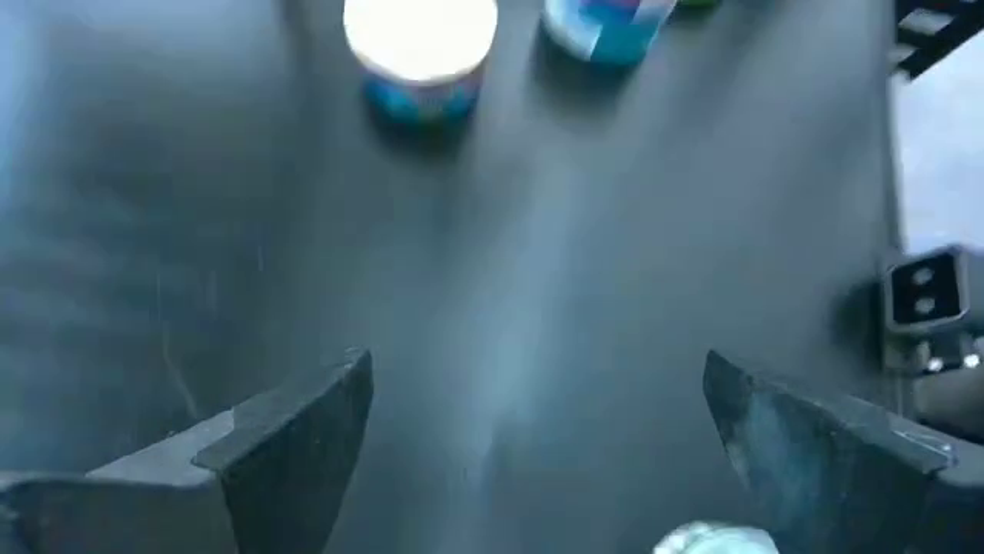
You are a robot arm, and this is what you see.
sideways offset of the blue-labelled can at x=418, y=39 from fingertips - Left by 2.2in
remaining fingertip advance to the blue-labelled can at x=418, y=39 - 8.5in
required vertical gripper shift to the blue-labelled can at x=418, y=39, wrist frame - Up by 3.5in
